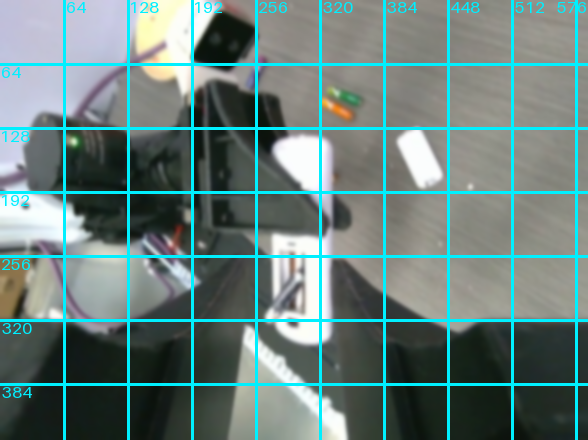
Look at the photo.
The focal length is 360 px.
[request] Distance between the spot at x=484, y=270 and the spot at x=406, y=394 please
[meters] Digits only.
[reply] 0.325
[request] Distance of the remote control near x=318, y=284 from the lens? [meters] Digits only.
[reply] 0.236
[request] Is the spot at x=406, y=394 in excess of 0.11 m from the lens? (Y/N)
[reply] N
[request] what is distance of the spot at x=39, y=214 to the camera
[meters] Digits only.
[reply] 0.304
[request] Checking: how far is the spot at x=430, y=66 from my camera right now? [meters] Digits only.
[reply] 0.357
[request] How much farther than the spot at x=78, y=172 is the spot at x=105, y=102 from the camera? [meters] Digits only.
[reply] 0.413
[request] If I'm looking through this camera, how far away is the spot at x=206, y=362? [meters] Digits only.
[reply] 0.079
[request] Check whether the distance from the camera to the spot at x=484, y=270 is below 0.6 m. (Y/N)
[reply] Y
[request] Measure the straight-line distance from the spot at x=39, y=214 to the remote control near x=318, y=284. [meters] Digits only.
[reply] 0.248
